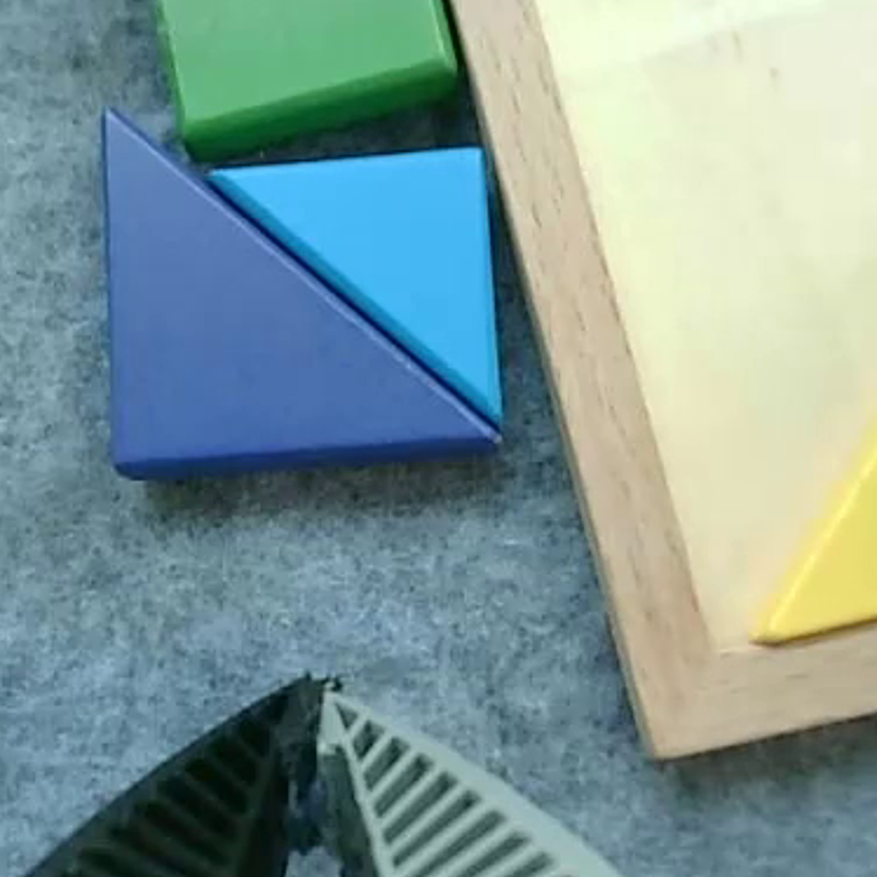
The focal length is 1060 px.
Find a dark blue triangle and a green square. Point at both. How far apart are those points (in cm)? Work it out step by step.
Dark blue triangle: at (221, 345), depth ≈ 12.7 cm
Green square: at (306, 50), depth ≈ 12.9 cm
Offset across the image ≈ 3.8 cm
Depth offset = 12.9 - 12.7 = 0.2 cm
Distance = sqrt(offset across the image^2 + depth offset^2) = sqrt(3.8^2 + 0.2^2) = 3.8 cm
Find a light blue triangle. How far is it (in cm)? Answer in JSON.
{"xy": [409, 240], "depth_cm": 12.6}
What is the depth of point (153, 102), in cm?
14.1
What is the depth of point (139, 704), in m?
0.136
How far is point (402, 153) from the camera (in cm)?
13.6
